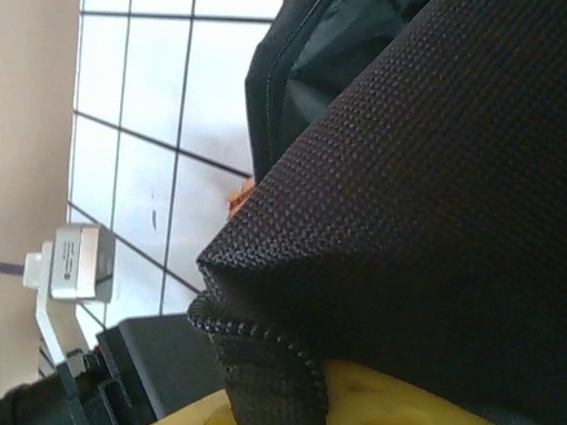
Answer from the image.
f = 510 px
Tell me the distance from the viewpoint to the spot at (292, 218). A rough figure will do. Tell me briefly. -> 0.07 m, roughly.
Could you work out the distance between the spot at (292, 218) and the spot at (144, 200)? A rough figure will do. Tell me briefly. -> approx 0.39 m
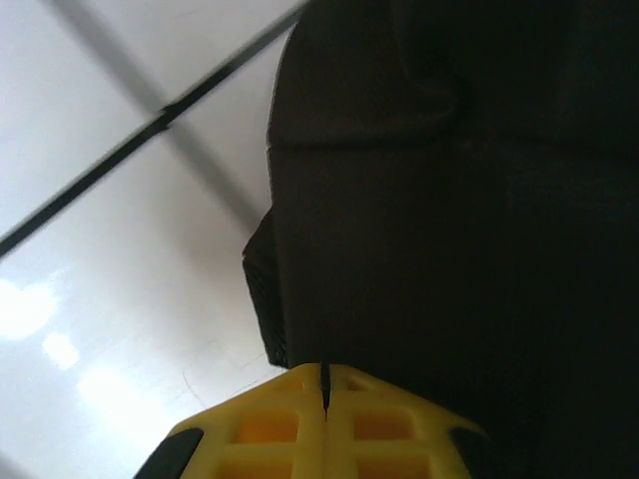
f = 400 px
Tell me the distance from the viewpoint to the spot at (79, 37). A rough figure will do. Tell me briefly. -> 0.10 m, roughly.
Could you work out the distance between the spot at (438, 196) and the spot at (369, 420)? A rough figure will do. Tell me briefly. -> approx 0.06 m
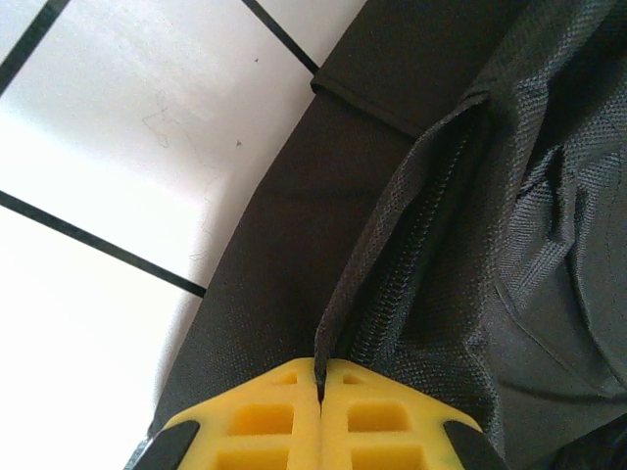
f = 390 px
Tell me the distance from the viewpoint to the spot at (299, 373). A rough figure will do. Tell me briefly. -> 0.08 m, roughly.
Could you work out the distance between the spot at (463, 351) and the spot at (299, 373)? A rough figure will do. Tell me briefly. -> approx 0.04 m
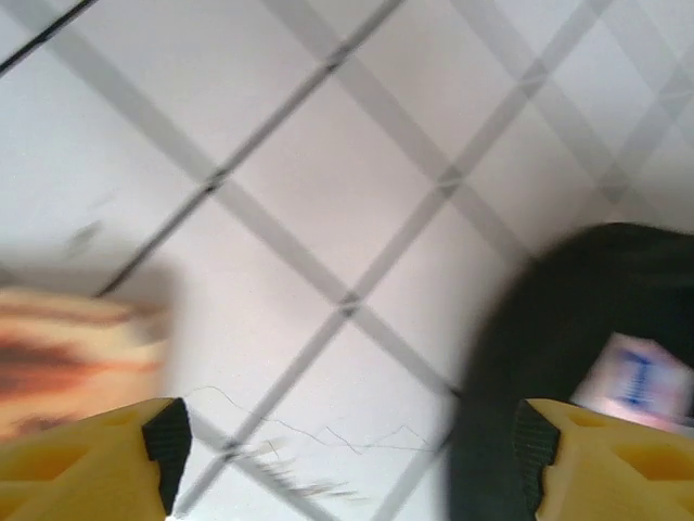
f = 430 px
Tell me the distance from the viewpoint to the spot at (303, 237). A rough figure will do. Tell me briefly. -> 0.24 m, roughly.
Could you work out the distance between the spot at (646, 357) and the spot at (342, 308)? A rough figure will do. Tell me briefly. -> approx 0.19 m
